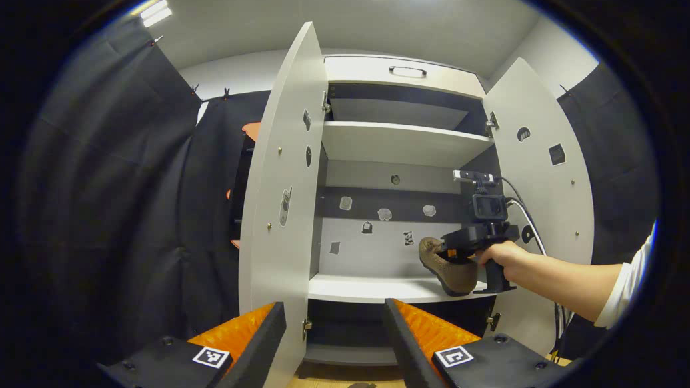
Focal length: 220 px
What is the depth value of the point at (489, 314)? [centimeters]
36.8 cm.
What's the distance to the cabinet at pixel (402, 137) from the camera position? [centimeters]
Approximately 55.5 cm.
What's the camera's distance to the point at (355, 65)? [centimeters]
I'd estimate 59.8 cm.
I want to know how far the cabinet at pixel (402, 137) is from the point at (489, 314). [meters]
Just about 0.590 m.
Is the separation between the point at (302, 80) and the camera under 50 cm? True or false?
True
